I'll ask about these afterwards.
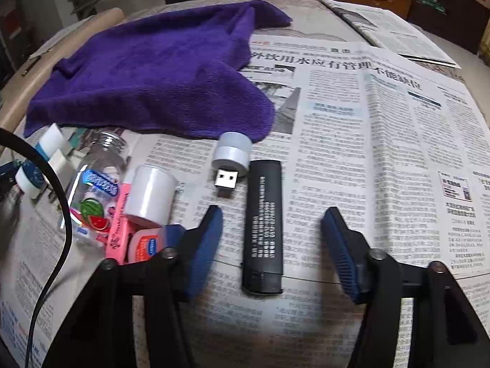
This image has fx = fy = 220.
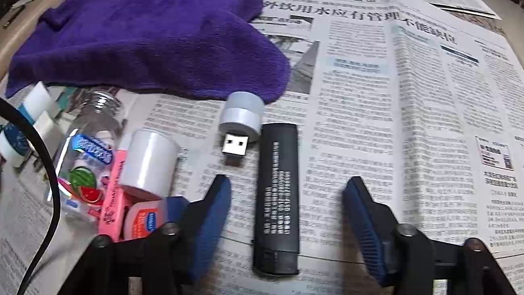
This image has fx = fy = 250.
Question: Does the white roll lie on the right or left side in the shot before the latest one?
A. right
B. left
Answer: B

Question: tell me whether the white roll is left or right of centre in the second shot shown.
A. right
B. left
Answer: B

